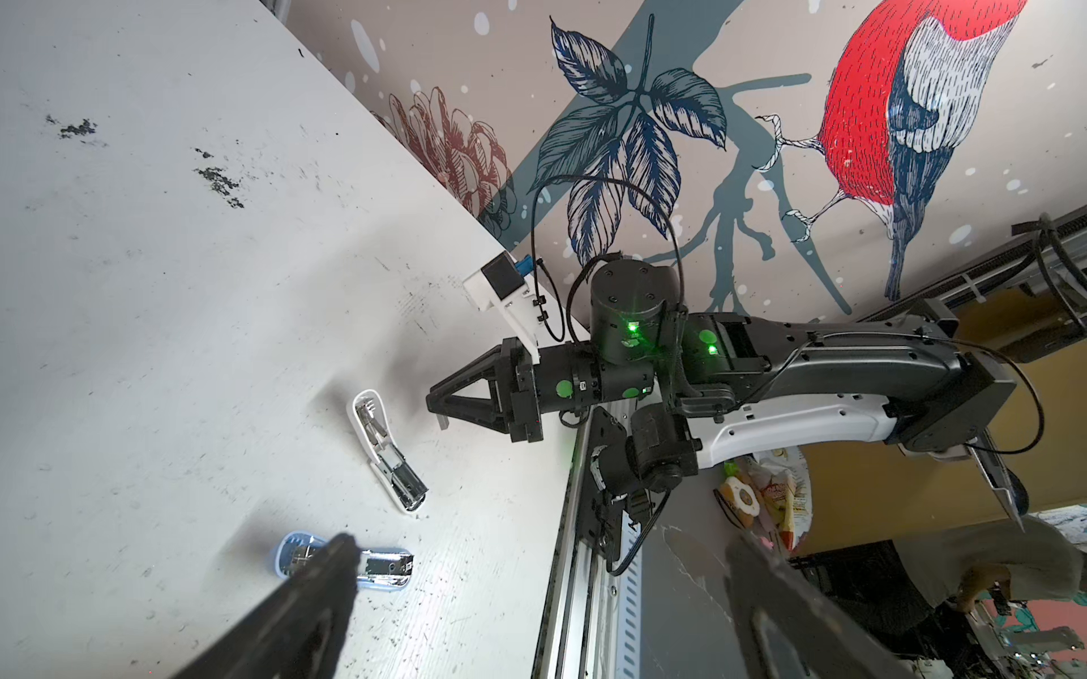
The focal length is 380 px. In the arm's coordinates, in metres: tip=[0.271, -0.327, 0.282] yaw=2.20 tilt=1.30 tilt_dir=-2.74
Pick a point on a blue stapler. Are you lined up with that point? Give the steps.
Blue stapler: at (383, 567)
Where the gripper would land if lowered vertically: (270, 659)
Offset right in the picture ≈ 0.053 m
Offset up in the picture ≈ 0.053 m
Picture right, in the arm's axes = (cos(yaw), sin(yaw)) = (cos(2.20), sin(2.20)) = (-0.589, 0.808)
Picture up, in the arm's axes = (-sin(yaw), cos(yaw)) = (-0.808, -0.589)
Move = offset right · picture right + offset up · picture up = 0.053 · (-0.589, 0.808) + 0.053 · (-0.808, -0.589) = (-0.074, 0.012) m
Target = tip + move = (0.271, -0.327) + (-0.074, 0.012) = (0.197, -0.315) m
Length of the move = √((-0.074)² + 0.012²) = 0.075 m
Lined up (within 0.02 m)? 0.075 ≥ 0.02, so no
